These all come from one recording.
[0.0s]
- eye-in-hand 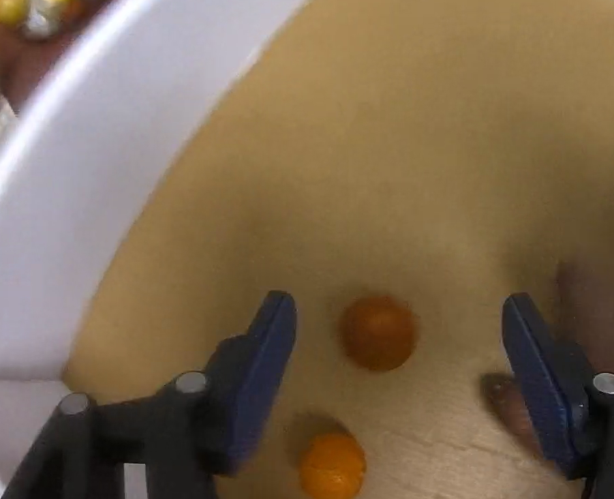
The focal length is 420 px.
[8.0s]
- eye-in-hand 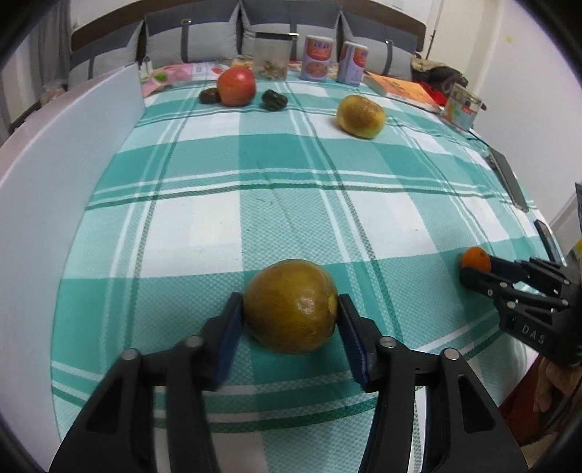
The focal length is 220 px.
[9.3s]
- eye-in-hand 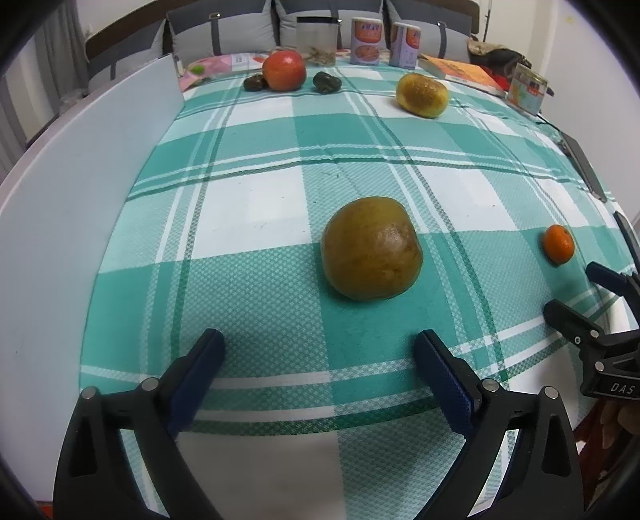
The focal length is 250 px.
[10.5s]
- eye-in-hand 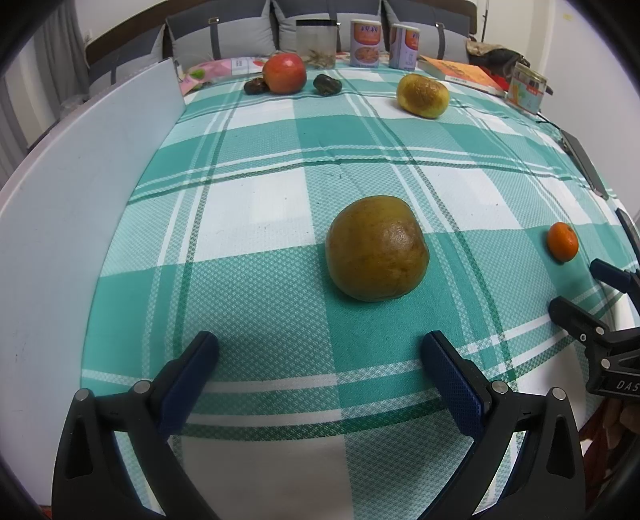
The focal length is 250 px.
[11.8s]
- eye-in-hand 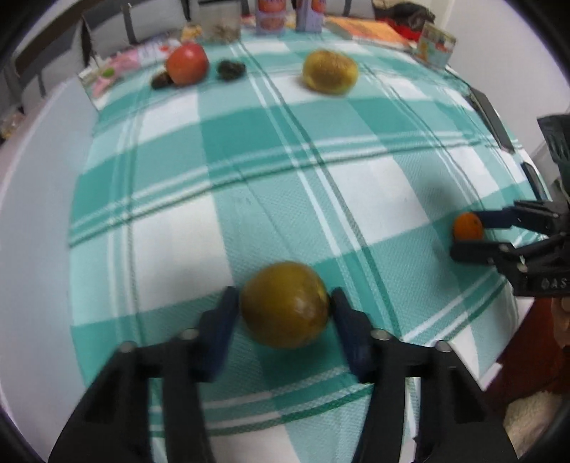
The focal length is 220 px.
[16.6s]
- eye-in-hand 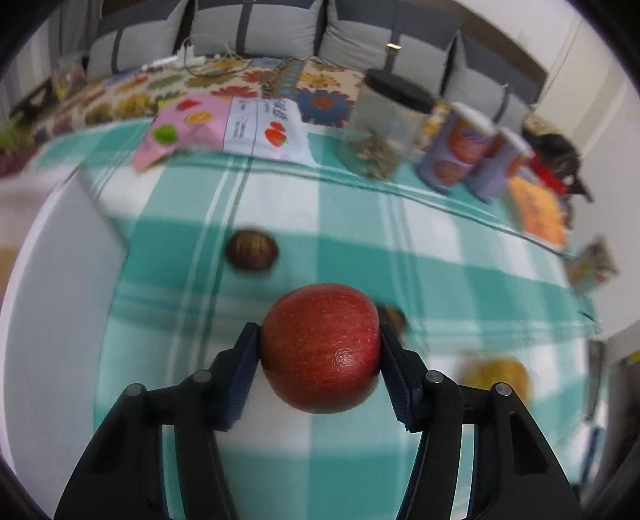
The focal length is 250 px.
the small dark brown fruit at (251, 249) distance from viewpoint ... 17.8 cm
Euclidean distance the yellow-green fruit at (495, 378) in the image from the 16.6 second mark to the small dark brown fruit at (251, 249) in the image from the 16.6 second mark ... 21.6 cm
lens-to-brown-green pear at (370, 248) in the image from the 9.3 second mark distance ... 9.3 cm
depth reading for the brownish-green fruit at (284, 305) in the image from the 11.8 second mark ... 9.5 cm
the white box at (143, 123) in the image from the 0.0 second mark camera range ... 19.0 cm
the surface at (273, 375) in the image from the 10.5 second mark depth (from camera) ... 10.2 cm
